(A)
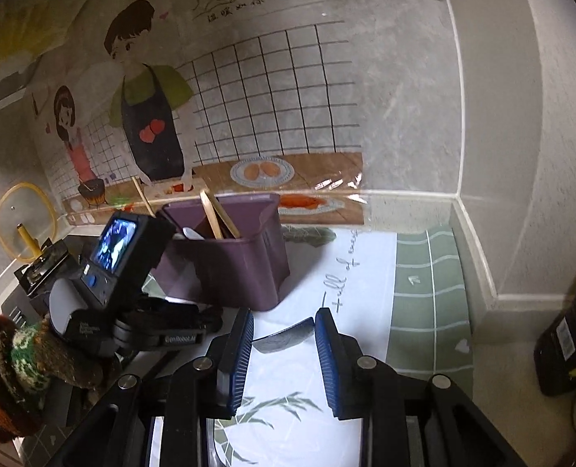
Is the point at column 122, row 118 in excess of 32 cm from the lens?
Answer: yes
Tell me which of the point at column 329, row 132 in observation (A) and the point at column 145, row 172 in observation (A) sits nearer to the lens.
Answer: point at column 329, row 132 in observation (A)
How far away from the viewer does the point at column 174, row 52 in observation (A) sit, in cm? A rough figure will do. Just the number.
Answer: 32
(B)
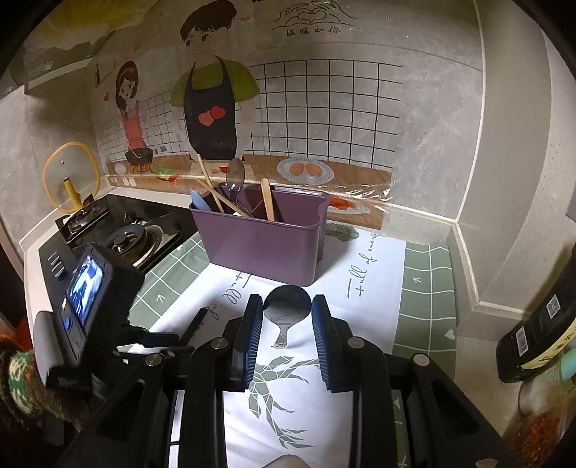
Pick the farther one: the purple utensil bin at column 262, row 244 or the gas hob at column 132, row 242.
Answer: gas hob
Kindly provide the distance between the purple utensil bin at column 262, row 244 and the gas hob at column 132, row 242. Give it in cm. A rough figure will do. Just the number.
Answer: 28
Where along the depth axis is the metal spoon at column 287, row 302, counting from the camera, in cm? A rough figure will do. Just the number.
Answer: 15
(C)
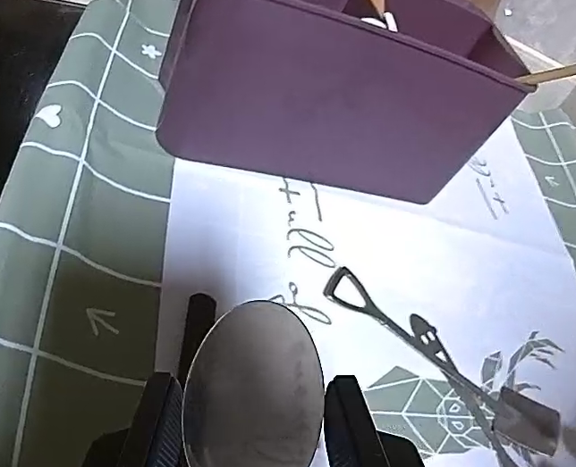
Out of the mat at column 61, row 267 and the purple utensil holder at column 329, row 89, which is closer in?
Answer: mat
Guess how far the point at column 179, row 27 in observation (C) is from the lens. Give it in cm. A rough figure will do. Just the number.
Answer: 26
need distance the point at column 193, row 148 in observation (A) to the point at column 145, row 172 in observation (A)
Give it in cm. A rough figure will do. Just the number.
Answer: 17
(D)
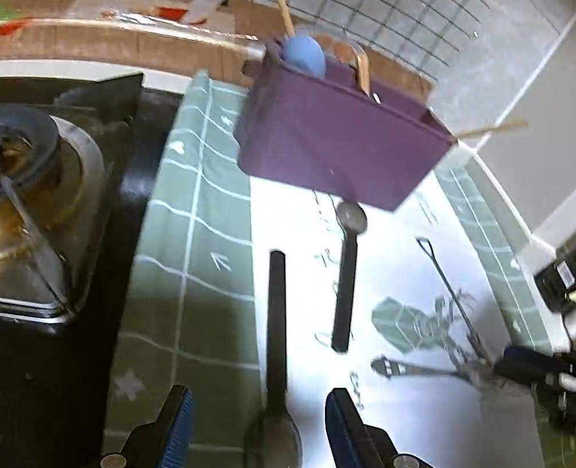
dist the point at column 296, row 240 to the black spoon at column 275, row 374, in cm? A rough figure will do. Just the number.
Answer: 11
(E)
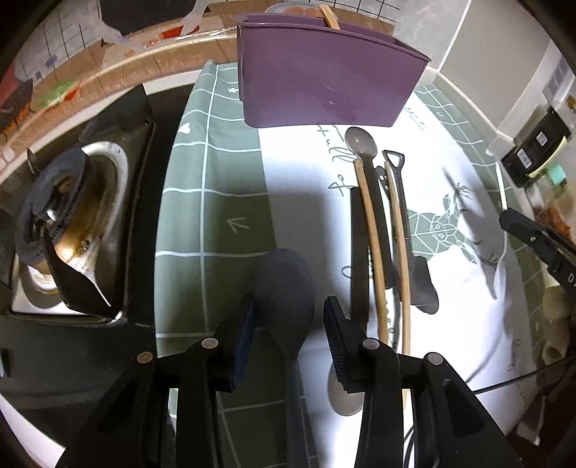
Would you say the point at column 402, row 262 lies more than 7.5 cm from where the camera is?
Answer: yes
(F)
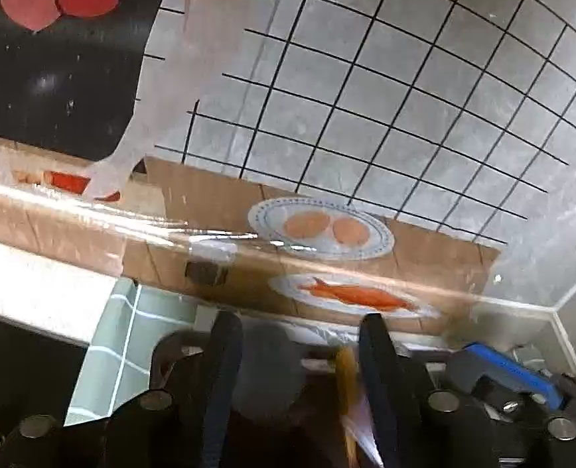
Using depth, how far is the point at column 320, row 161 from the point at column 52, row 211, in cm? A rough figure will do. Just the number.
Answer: 21
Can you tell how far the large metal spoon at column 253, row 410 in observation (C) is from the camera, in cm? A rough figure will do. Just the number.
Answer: 12
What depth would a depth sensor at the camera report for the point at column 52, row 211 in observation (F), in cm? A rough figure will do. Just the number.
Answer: 28
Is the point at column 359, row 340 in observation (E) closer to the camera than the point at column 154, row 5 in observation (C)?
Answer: yes
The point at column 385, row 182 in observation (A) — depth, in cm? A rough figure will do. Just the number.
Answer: 35
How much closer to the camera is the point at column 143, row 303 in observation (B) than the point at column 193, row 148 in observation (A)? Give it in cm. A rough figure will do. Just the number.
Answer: 15
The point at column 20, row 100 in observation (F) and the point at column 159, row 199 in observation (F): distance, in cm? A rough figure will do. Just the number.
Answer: 13
